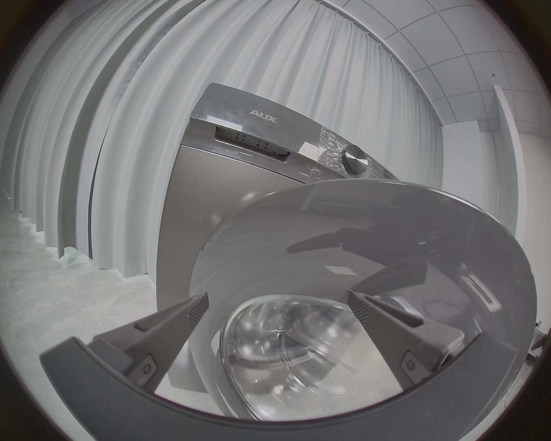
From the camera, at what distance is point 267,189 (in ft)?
0.81

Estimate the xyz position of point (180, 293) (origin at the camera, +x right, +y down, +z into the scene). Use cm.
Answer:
(-17.4, 13.7, 23.2)

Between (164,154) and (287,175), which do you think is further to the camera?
(164,154)

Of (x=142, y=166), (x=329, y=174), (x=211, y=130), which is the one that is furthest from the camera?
(x=142, y=166)

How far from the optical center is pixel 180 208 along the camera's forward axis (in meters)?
0.21

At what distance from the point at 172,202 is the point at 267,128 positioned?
0.20 meters

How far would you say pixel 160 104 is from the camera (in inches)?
21.43

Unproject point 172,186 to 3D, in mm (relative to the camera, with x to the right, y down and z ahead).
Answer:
(-161, -54, 206)

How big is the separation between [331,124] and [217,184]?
96.0cm

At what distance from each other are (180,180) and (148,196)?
2.382 feet

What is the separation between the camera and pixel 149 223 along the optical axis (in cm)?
68.3

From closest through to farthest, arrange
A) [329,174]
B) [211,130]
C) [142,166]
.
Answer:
[211,130] → [329,174] → [142,166]

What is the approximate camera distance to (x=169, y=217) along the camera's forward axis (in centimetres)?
21.3

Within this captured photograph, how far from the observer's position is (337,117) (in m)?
0.84

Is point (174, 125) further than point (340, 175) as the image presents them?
Yes

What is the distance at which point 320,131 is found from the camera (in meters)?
0.26

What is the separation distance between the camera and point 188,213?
0.22m

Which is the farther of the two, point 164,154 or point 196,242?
point 164,154

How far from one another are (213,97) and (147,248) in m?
0.90

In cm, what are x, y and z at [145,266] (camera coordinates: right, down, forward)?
(-81.0, 29.1, 73.7)

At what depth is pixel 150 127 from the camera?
22.00 inches

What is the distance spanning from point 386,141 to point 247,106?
1377 mm

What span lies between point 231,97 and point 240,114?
0.04 meters
